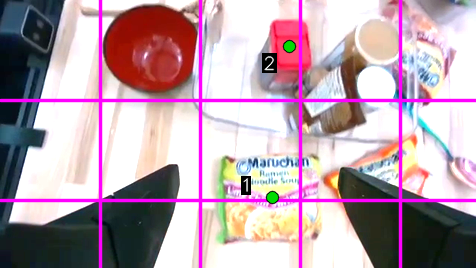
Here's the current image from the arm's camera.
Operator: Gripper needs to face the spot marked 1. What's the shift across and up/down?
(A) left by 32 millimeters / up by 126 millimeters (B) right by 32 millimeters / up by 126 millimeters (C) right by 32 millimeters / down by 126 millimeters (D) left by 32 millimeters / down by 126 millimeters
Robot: C
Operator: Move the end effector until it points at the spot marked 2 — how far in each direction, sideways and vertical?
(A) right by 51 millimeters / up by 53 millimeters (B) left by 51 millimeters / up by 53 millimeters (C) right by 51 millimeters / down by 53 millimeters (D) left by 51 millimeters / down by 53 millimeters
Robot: A
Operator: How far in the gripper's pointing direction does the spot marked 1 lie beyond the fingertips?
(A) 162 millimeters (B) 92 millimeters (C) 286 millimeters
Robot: A
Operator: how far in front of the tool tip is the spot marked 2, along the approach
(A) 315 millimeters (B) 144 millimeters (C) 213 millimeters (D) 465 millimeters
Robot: C
